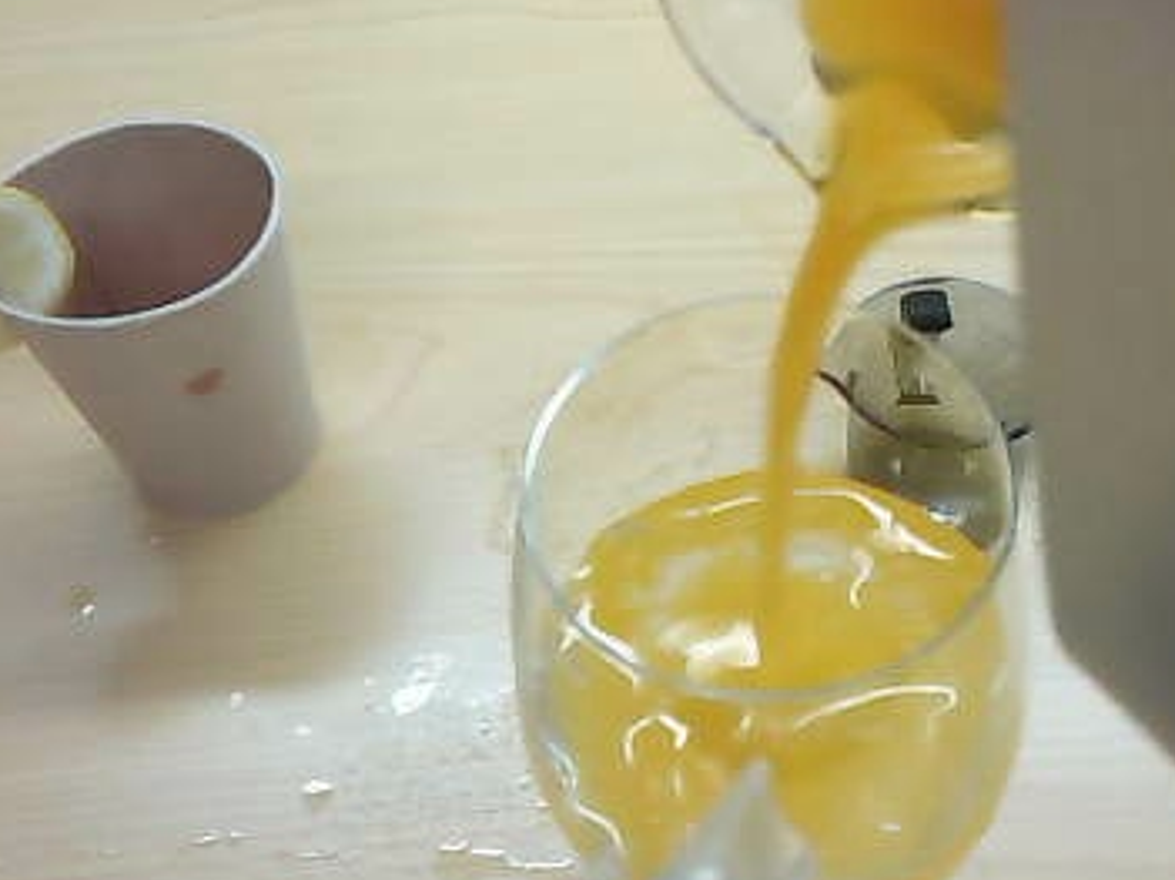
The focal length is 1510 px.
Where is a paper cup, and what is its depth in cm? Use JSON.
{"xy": [179, 356], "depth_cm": 37.4}
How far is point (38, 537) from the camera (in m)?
0.430
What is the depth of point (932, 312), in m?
0.443
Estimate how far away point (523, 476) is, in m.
0.432
